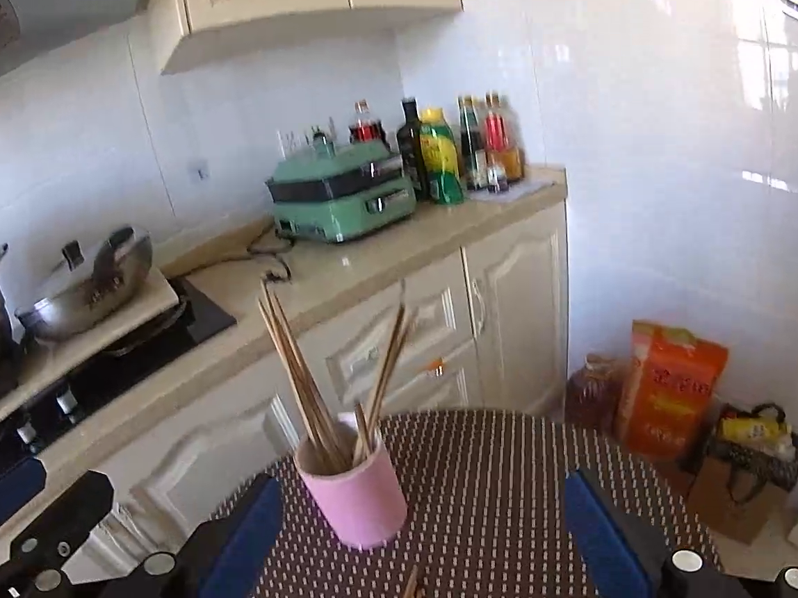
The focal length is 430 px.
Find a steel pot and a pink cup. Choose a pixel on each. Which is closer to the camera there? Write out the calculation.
Steel pot: at (86, 289), depth ≈ 52.3 cm
Pink cup: at (360, 503), depth ≈ 36.0 cm
Depths: 36.0 < 52.3
Closer: pink cup
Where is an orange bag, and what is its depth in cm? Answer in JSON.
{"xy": [677, 368], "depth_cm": 100.1}
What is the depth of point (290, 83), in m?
1.001
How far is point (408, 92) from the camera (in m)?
1.243
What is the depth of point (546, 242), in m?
1.067
